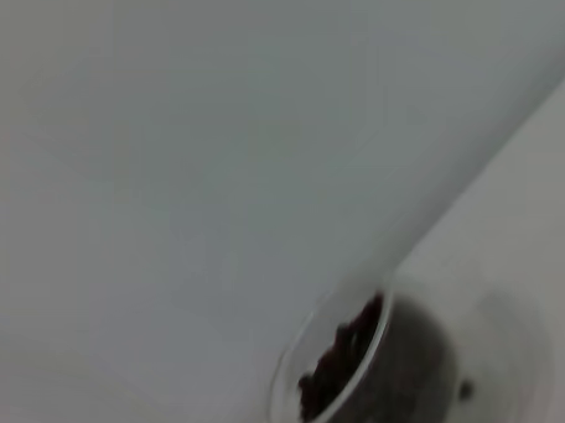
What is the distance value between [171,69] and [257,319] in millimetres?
182

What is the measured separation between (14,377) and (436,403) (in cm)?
31.8

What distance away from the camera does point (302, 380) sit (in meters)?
0.358

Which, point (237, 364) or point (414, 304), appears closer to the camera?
point (414, 304)

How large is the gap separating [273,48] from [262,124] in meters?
0.048

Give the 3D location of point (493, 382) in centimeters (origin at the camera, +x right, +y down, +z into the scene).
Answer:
(9.4, 7.7, 34.4)

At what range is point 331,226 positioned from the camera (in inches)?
19.70

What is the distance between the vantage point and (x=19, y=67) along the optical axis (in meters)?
0.432

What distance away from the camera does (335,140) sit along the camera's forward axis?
0.478m

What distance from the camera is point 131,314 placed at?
1.658ft

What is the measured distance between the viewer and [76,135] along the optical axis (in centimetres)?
45.4

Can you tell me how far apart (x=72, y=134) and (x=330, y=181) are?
0.165m

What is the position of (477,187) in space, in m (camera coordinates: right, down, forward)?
(0.120, -0.015, 0.469)

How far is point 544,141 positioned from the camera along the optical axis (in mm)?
433

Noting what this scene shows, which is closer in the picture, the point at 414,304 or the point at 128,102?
the point at 414,304

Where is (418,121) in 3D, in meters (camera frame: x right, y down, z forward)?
(0.087, -0.058, 0.483)

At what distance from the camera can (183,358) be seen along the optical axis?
1.712 ft

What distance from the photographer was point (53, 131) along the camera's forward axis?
0.451m

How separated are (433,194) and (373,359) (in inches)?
8.96

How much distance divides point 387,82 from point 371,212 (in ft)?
0.287
